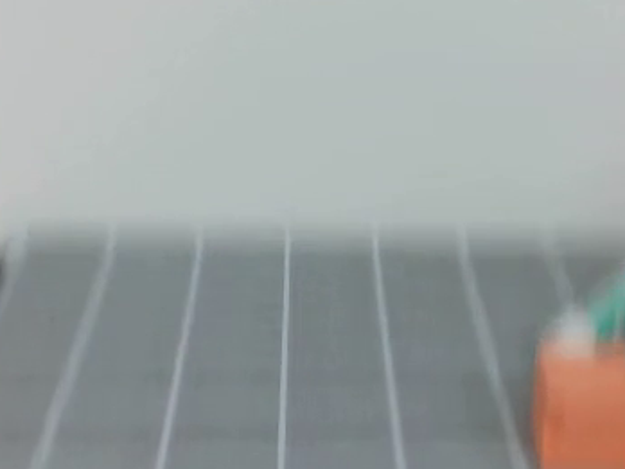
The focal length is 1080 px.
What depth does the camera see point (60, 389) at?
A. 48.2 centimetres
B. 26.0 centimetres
A.
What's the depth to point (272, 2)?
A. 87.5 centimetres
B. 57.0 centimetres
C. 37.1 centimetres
B.
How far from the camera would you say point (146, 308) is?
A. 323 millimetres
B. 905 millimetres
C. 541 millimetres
C.
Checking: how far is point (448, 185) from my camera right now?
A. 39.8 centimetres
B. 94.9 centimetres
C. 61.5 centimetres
C.
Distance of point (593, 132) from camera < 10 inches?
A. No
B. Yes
A.
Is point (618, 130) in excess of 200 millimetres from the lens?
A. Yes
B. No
A.
